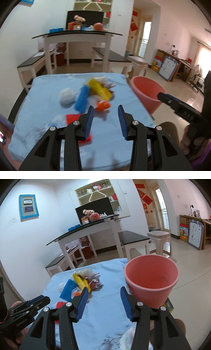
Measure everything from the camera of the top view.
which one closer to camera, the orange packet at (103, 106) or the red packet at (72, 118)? The red packet
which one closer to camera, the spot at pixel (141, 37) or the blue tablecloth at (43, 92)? The blue tablecloth at (43, 92)
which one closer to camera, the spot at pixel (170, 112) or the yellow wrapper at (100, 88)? The yellow wrapper at (100, 88)
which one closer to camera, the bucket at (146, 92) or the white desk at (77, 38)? The bucket
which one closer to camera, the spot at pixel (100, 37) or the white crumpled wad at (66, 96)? The white crumpled wad at (66, 96)
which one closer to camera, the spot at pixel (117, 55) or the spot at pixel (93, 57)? The spot at pixel (117, 55)
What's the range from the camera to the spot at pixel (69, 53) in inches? About 66 inches
